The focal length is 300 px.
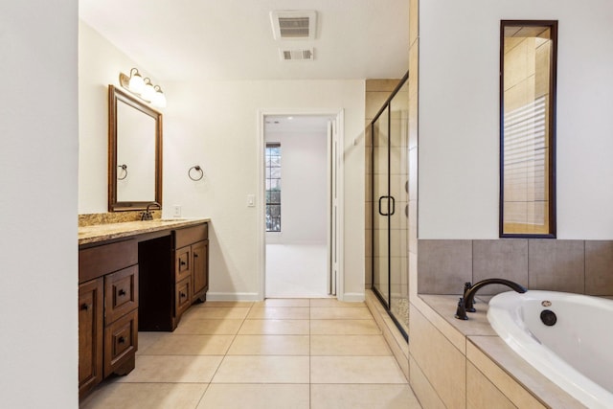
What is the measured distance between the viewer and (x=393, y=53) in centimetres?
257

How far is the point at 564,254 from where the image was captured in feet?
5.07

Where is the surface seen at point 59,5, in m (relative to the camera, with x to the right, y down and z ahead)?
(-0.50, -0.41, 0.62)

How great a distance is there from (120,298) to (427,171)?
1798 millimetres

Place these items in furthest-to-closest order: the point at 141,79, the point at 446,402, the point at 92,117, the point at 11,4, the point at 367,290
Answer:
the point at 367,290, the point at 141,79, the point at 92,117, the point at 446,402, the point at 11,4

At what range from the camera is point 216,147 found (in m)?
3.11

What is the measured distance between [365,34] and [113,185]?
2.29 m

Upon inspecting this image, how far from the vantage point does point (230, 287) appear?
10.2 feet

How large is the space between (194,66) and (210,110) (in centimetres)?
44

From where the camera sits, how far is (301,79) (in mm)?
3061

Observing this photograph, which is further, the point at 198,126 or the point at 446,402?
the point at 198,126

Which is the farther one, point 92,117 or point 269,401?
point 92,117

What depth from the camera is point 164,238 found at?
7.70ft

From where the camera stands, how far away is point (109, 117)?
2.37 meters

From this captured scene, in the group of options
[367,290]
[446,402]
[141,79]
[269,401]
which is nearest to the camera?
[446,402]

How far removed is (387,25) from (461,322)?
2011mm

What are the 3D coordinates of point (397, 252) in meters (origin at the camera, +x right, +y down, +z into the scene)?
(0.76, 0.40, 2.52)

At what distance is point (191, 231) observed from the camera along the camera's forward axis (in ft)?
8.78

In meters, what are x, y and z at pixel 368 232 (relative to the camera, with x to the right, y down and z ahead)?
(0.63, 0.28, 3.10)

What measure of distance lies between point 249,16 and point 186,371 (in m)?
2.33

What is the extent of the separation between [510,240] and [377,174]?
1535 millimetres

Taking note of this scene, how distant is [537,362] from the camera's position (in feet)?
2.78

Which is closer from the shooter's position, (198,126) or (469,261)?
(469,261)
